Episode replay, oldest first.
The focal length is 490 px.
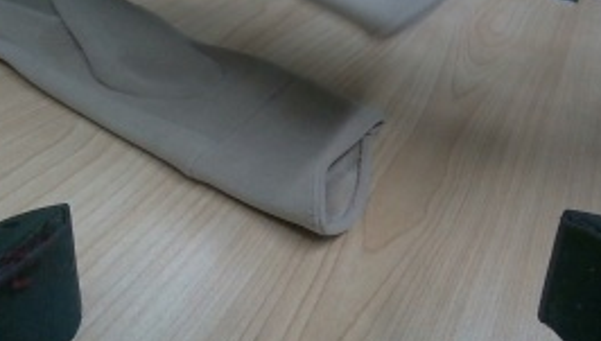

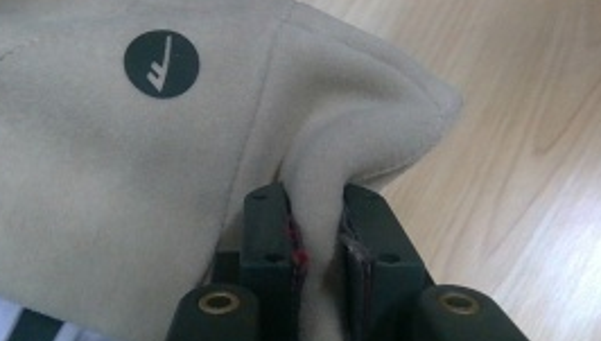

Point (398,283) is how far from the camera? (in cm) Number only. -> 7.8
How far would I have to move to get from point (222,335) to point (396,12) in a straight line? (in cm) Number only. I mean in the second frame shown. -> 22.0
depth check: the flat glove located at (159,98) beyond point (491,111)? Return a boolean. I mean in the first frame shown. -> false
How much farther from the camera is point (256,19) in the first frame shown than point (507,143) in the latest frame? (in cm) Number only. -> 8.1
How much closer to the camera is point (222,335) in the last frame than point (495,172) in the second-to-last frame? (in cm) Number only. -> 16.1
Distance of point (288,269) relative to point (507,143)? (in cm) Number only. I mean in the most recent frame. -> 17.2
